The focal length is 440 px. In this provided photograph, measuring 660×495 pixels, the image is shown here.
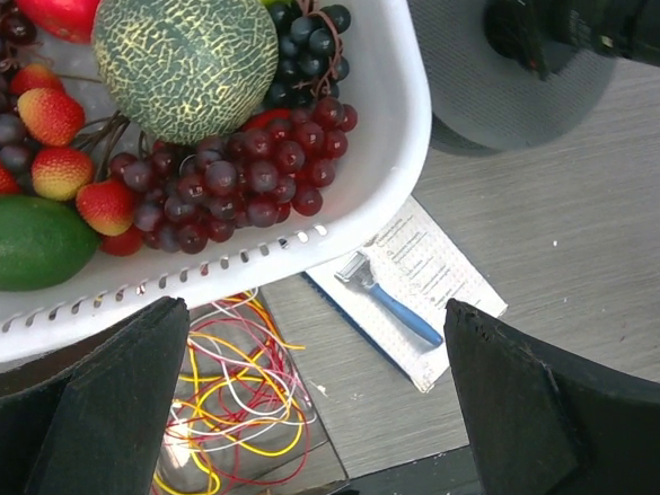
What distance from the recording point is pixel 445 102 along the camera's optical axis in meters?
0.36

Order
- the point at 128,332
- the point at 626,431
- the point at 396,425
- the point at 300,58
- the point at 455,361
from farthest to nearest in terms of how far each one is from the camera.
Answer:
1. the point at 396,425
2. the point at 300,58
3. the point at 455,361
4. the point at 128,332
5. the point at 626,431

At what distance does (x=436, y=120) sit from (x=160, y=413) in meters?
0.35

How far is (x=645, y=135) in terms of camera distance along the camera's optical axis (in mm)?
464

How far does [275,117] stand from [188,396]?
0.25 metres

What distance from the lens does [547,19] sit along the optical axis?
0.28m

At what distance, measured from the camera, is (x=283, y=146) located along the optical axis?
0.28 m

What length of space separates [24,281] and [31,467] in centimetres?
25.1

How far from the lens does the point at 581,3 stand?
26.4 centimetres

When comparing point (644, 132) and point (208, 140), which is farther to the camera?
point (644, 132)

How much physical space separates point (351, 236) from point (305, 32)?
0.15 meters

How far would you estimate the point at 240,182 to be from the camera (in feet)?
0.92

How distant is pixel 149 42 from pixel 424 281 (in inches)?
10.91

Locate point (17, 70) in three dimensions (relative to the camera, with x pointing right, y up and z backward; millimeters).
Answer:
(-227, 129, -317)

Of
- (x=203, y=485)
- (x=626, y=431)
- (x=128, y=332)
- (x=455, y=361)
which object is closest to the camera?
(x=626, y=431)

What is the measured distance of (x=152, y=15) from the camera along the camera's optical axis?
247 mm

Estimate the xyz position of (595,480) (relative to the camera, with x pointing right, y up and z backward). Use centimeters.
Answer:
(4.2, -3.7, -6.9)

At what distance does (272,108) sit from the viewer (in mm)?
342

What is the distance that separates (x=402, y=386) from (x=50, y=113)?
37.2cm

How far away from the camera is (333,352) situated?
419 mm

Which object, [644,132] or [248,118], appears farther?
[644,132]

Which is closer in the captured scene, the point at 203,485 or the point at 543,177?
the point at 203,485

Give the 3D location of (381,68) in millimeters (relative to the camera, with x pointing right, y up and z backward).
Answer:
(33, 114, -283)
